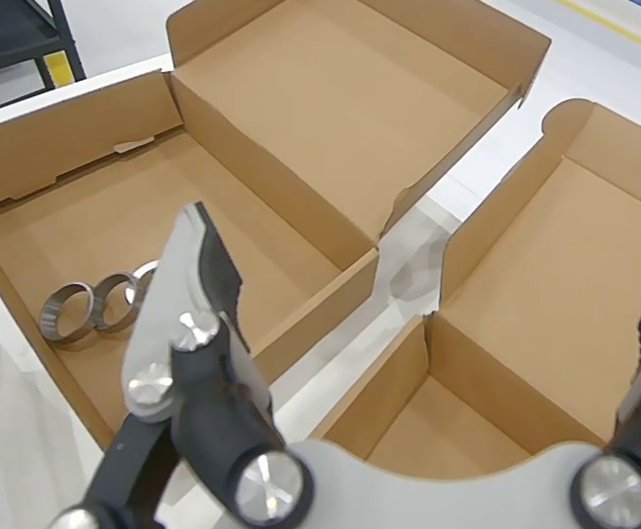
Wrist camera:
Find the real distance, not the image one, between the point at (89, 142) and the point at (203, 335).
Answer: 47.6 centimetres
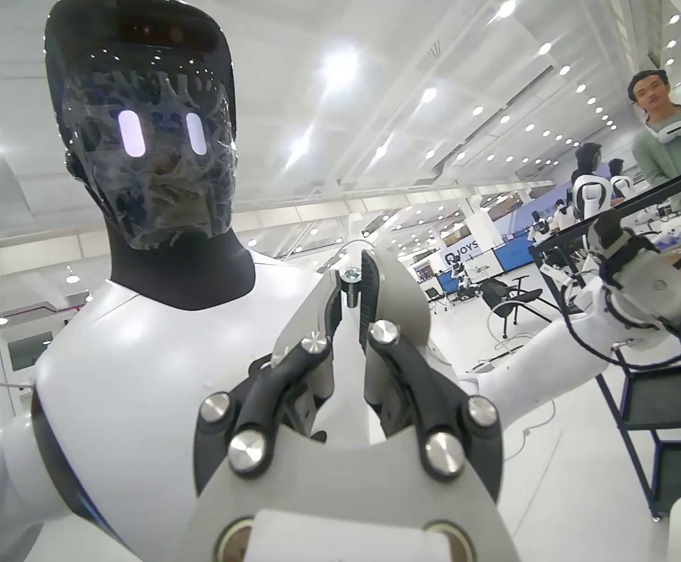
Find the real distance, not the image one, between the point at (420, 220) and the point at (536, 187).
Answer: 297.2 centimetres
